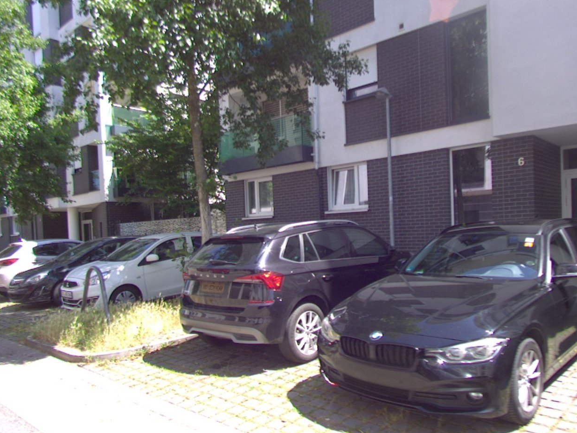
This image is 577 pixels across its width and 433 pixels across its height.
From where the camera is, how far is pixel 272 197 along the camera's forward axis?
1445cm

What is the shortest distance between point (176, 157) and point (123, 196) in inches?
223

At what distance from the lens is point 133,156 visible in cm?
2005

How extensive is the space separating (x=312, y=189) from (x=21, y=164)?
12.9 meters

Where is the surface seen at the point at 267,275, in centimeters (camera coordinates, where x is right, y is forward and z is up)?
(-21, 482, -59)

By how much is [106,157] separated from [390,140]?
627 inches

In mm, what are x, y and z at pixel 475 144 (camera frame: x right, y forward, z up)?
(4103, 10020, 1525)

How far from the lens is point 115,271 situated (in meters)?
8.85

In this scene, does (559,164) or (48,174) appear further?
(48,174)

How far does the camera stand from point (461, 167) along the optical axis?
10804mm

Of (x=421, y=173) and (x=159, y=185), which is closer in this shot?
(x=421, y=173)

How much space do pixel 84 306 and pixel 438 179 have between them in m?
7.71

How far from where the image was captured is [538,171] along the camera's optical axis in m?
9.38

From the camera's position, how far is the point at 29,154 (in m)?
16.6

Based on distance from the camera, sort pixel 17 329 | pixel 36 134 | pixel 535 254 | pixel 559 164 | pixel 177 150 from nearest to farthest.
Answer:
pixel 535 254 < pixel 17 329 < pixel 559 164 < pixel 36 134 < pixel 177 150

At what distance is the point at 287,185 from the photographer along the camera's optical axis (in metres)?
14.1

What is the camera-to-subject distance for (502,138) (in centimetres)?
943

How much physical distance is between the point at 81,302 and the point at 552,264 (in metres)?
7.55

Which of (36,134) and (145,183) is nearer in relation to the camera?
(36,134)

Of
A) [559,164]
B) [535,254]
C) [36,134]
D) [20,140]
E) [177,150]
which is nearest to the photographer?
[535,254]

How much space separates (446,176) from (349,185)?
308cm

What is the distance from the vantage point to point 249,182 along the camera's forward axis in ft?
50.6

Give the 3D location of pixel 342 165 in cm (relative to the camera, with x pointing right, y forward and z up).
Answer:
(147, 1260, 134)
